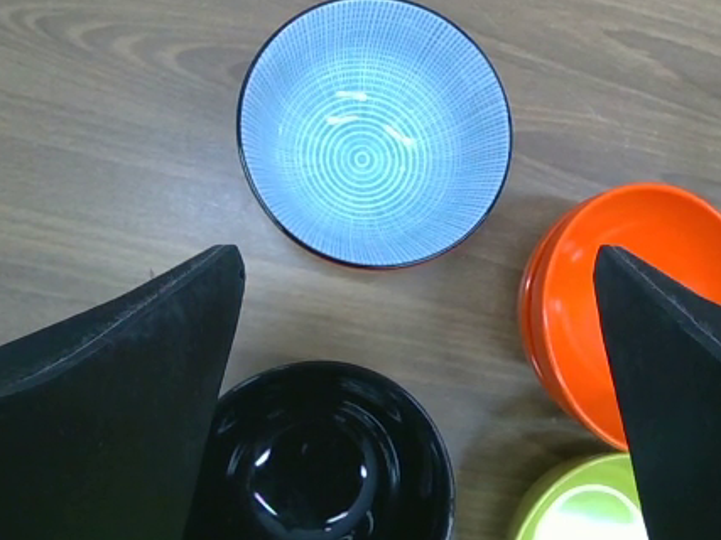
(1) What's the remaining forward stroke to the orange bowl located at <664, 223>? Give it in mm.
Solution: It's 96 mm.
(2) What's the remaining forward stroke to the pale blue bowl located at <375, 122>? Give it in mm.
Solution: It's 133 mm.
(3) What's the remaining forward stroke to the black bowl located at <326, 471>? Give it in mm.
Solution: It's 9 mm.
(4) Is the orange bowl located at <664, 223> leftward or rightward of the gripper?
Solution: I'm going with right.
(5) Tell me whether the lime-green bowl located at <578, 525> is left or right of the end effector.
Solution: The answer is right.
(6) State the lateral offset of the pale blue bowl located at <375, 122> with respect to the gripper tips. Give it in mm.
Solution: Approximately 25 mm left.
(7) How far sideways must you move the gripper to be aligned with the black bowl located at <326, 471>? Give it in mm.
Solution: 47 mm left, more or less.
